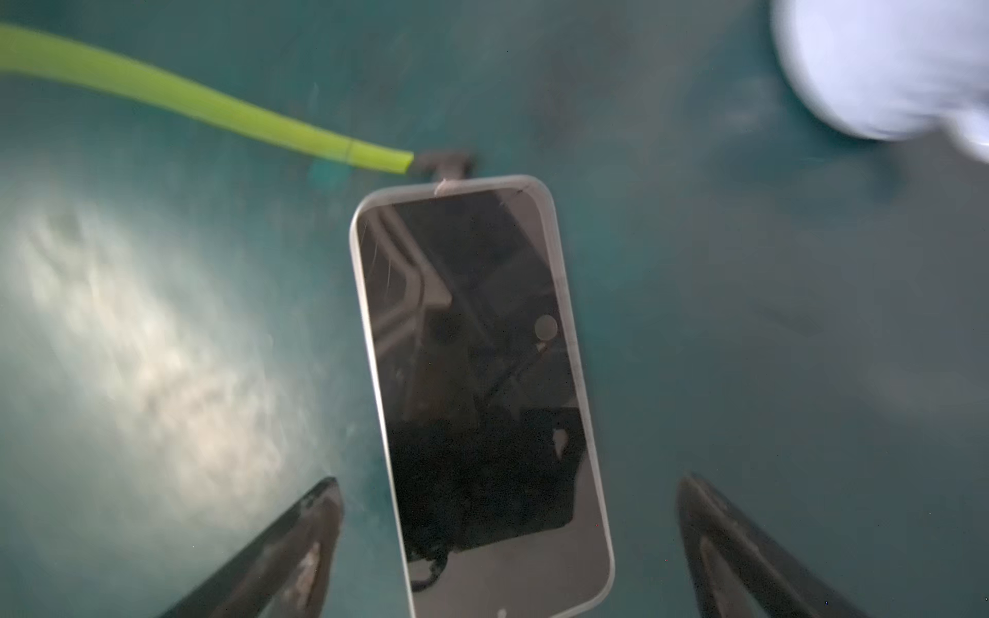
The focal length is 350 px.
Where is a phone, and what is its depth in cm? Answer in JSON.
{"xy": [455, 247], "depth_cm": 14.3}
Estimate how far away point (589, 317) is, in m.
0.153
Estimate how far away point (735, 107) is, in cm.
17.8
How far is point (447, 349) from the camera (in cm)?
13.9
